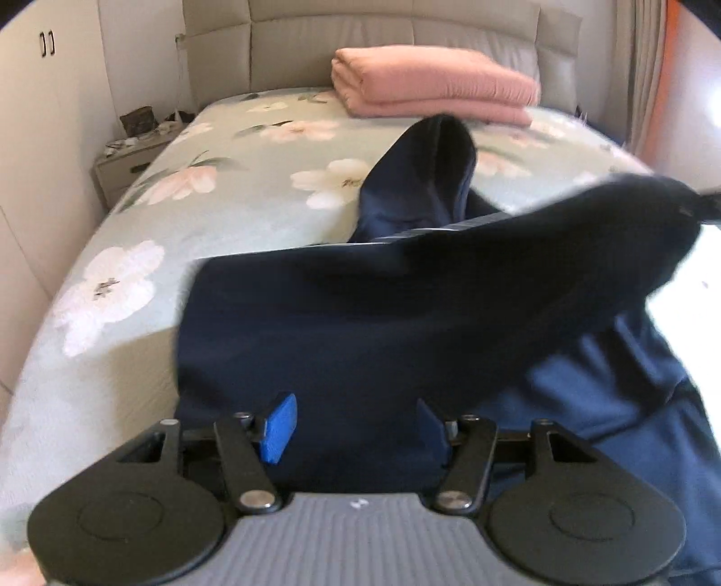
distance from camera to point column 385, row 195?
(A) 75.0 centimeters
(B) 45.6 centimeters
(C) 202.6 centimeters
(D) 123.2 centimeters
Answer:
(B)
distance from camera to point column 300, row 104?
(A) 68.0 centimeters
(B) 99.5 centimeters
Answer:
(B)
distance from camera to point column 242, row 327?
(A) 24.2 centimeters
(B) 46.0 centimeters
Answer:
(A)
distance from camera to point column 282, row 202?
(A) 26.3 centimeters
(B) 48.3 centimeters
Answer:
(B)
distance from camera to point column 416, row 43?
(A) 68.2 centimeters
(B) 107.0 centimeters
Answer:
(B)
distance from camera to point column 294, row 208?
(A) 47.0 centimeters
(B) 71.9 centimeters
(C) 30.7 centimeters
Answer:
(A)
